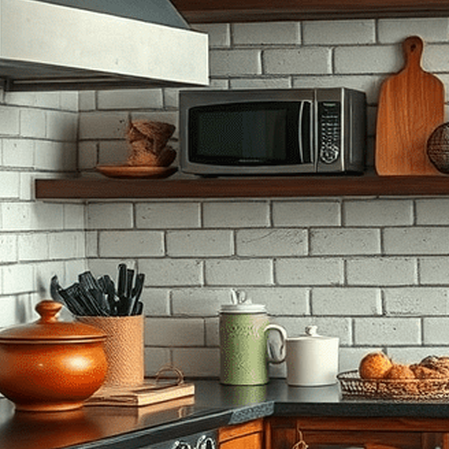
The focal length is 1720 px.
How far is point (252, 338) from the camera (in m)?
5.031
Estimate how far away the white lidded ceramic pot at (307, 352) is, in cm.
499.6
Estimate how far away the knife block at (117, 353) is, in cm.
469.5
